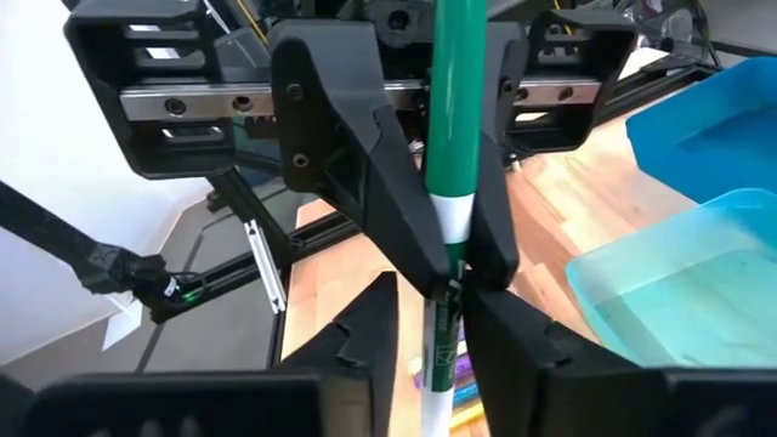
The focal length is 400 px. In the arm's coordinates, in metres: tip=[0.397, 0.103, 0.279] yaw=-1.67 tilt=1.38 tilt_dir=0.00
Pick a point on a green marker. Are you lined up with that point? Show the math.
Green marker: at (465, 20)
Spot straight below the gripper: (433, 285)
Error right in the picture ≈ 0.032 m
Error up in the picture ≈ -0.001 m
Picture right, in the arm's axes = (cos(yaw), sin(yaw)) = (cos(-1.67), sin(-1.67)) = (-0.099, -0.995)
Picture up, in the arm's axes = (-sin(yaw), cos(yaw)) = (0.995, -0.099)
Move = error right · picture right + error up · picture up = 0.032 · (-0.099, -0.995) + (-0.001) · (0.995, -0.099) = (-0.004, -0.032) m
New position = tip + move = (0.397, 0.103) + (-0.004, -0.032) = (0.393, 0.071) m
Distance to move = √((-0.004)² + (-0.032)²) = 0.032 m
Lined up (within 0.02 m)? 0.032 ≥ 0.02, so no
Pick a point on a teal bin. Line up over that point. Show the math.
Teal bin: at (675, 285)
Spot straight below the gripper: (433, 285)
Error right in the picture ≈ 0.150 m
Error up in the picture ≈ 0.201 m
Picture right, in the arm's axes = (cos(yaw), sin(yaw)) = (cos(-1.67), sin(-1.67)) = (-0.099, -0.995)
Picture up, in the arm's axes = (-sin(yaw), cos(yaw)) = (0.995, -0.099)
Move = error right · picture right + error up · picture up = 0.150 · (-0.099, -0.995) + 0.201 · (0.995, -0.099) = (0.185, -0.169) m
New position = tip + move = (0.397, 0.103) + (0.185, -0.169) = (0.582, -0.066) m
Distance to move = √(0.185² + (-0.169)²) = 0.251 m
Already lined up (within 0.02 m)? 0.251 ≥ 0.02, so no
